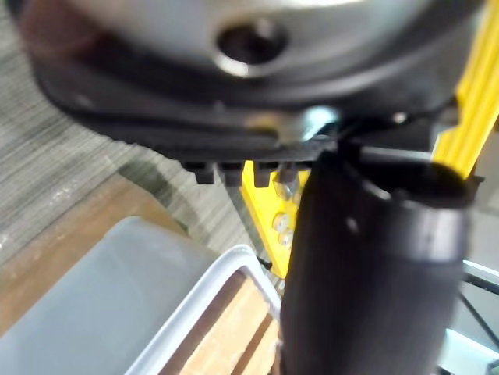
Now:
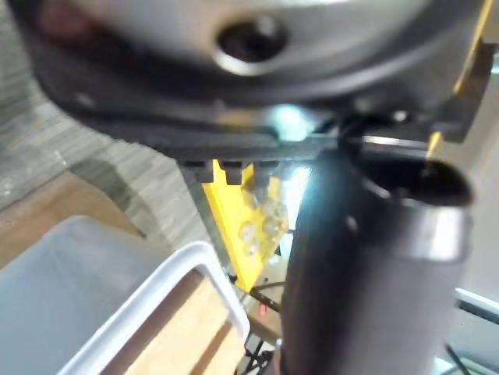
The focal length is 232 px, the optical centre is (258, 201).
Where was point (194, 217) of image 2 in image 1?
[229, 208]
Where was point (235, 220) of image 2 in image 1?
[269, 212]
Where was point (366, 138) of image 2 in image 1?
moved
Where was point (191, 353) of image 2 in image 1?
[238, 344]
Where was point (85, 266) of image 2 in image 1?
[143, 265]
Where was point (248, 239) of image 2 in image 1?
[281, 229]
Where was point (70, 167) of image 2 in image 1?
[119, 169]
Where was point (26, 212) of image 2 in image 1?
[86, 214]
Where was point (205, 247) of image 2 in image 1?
[246, 249]
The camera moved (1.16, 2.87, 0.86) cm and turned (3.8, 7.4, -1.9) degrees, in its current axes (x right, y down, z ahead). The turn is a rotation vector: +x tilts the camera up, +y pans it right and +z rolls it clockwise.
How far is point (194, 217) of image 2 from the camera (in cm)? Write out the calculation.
Match in image 1: (229, 208)
Lens distortion: small
With the camera's turn undone = (229, 208) rotated by (-3.8, -7.4, 1.9) degrees = (197, 222)
Parallax in y = 222 - 217 = 5 px, too small to triangulate
Depth by eye ≈ 116.6 cm
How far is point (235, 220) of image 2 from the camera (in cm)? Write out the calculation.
Match in image 1: (269, 212)
Lens distortion: small
With the camera's turn undone = (269, 212) rotated by (-3.8, -7.4, 1.9) degrees = (238, 227)
Parallax in y = 227 - 220 = 7 px, too small to triangulate
Depth by eye ≈ 102.0 cm
